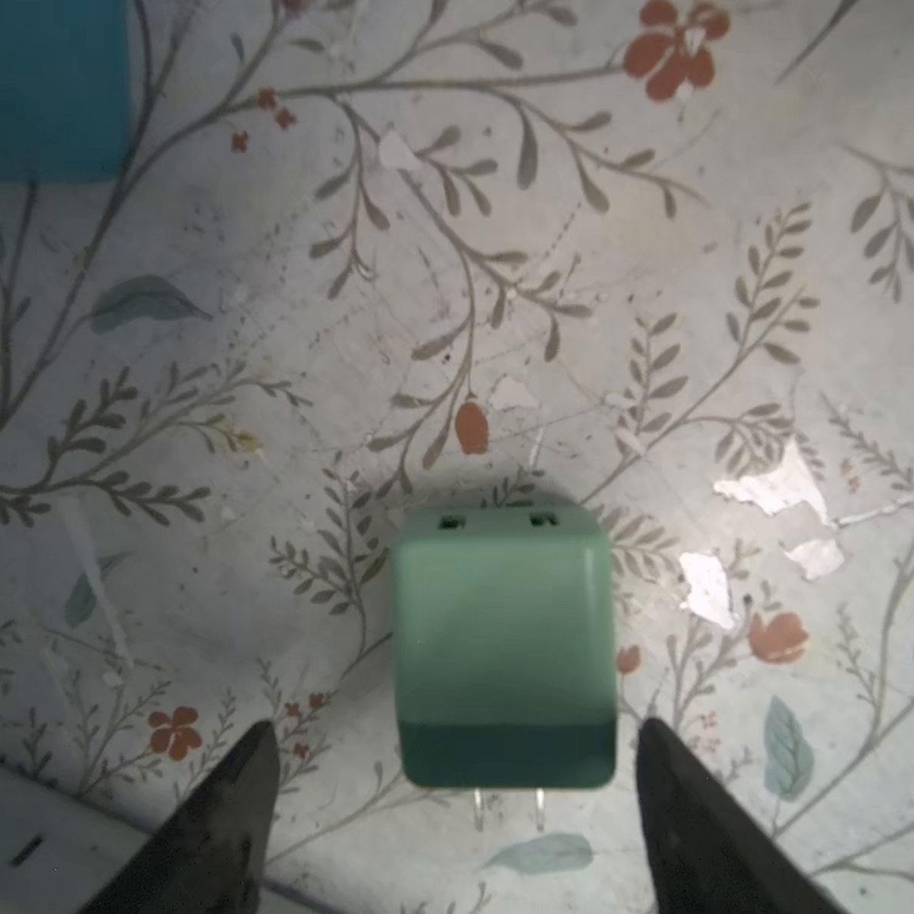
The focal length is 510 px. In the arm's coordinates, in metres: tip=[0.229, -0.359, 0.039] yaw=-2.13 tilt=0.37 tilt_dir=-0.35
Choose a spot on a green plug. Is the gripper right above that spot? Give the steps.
Green plug: at (503, 633)
Spot straight below the gripper: (452, 743)
Offset right in the image ≈ 0.009 m
Offset up in the image ≈ 0.021 m
Image right, in the arm's axes = (cos(yaw), sin(yaw)) = (cos(-2.13), sin(-2.13)) = (-0.531, -0.848)
Image up, in the arm's axes = (-sin(yaw), cos(yaw)) = (0.848, -0.531)
Move = offset right × image right + offset up × image up = 0.009 × (-0.531, -0.848) + 0.021 × (0.848, -0.531) = (0.013, -0.019) m
New position = tip + move = (0.229, -0.359) + (0.013, -0.019) = (0.242, -0.378) m
Length of the move = √(0.013² + (-0.019)²) = 0.023 m
Lined up (within 0.02 m)? 0.023 ≥ 0.02, so no
